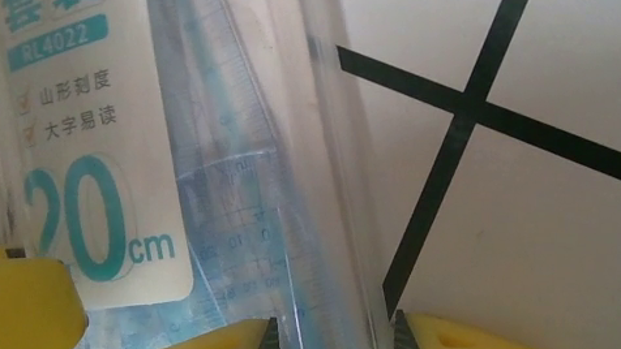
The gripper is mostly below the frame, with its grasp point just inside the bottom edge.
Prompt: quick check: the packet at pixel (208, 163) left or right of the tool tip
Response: Going by the photo, left.

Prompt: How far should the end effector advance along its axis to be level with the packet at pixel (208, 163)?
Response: About 2.7 centimeters.

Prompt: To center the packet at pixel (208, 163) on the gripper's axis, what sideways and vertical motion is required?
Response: It's 2.6 centimeters to the left and 2.3 centimeters up.

